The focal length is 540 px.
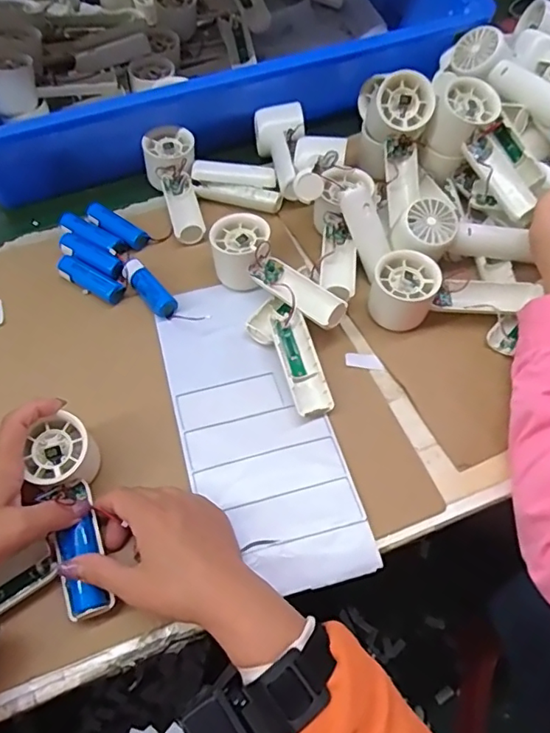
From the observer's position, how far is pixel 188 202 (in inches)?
23.65

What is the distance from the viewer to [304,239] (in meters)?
0.59

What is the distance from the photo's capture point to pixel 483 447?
465 mm

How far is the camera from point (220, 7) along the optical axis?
731 millimetres

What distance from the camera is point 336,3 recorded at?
2.568 ft

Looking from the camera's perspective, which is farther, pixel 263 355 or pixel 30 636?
pixel 263 355

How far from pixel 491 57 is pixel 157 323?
1.474 ft

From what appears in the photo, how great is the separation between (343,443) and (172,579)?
18.2 cm

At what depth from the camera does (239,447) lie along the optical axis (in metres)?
0.46

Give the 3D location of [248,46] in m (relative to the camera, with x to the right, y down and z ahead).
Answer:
(-0.036, -0.424, 0.714)

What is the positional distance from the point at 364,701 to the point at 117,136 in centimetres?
57.2

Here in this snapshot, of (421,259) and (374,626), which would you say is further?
(374,626)

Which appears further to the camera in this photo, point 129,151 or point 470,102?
point 129,151

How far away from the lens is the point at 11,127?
54.2 centimetres

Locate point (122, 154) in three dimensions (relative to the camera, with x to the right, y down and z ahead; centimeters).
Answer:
(-17.7, -24.5, 61.5)

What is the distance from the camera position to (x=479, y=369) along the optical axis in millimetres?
505

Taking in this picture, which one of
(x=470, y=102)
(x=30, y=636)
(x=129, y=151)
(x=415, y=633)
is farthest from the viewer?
(x=415, y=633)

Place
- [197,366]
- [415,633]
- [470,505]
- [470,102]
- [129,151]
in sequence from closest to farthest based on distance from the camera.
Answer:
[470,505] → [197,366] → [470,102] → [129,151] → [415,633]

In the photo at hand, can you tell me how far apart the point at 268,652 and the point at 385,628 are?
835 mm

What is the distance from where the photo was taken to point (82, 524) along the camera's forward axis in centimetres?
39.7

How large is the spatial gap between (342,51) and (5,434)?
58.0cm

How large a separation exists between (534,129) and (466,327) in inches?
9.30

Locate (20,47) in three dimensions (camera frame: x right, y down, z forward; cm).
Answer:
(-30.2, -37.8, 62.1)
